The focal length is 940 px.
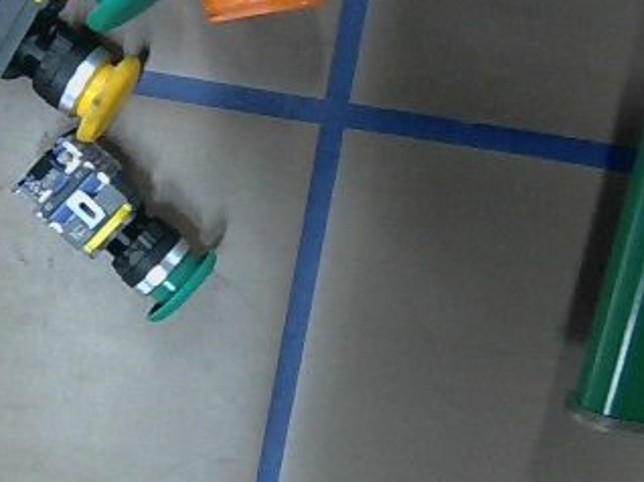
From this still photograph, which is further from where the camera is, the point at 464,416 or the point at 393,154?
the point at 464,416

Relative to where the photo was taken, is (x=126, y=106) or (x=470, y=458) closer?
(x=126, y=106)

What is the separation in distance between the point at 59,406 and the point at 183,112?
140 millimetres

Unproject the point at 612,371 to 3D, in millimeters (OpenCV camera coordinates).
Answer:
(103, 47, 341)

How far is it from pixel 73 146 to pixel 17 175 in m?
0.04

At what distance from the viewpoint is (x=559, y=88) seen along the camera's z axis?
1.266 feet

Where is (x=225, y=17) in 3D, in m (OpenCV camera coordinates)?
(-0.034, -0.079, 0.333)

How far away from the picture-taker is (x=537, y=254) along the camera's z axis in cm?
40.1

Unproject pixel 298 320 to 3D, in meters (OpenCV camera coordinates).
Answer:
(-0.010, 0.034, 0.401)

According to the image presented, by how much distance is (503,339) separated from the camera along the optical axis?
0.41 meters

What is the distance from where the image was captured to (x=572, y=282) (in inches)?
15.95

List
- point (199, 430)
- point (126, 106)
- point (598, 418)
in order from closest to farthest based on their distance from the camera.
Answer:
point (598, 418)
point (126, 106)
point (199, 430)

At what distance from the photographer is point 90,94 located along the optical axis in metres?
0.34

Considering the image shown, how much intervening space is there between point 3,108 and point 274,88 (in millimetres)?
110

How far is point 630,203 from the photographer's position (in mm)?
334

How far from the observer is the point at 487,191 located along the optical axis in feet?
1.29

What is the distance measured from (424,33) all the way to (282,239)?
100 millimetres

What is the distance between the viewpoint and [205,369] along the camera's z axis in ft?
1.32

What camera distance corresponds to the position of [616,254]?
1.111 ft

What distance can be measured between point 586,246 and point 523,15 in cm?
9.9

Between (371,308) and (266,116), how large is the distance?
3.67 inches

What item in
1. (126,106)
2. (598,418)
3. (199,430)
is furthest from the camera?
(199,430)

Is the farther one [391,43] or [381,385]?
[381,385]
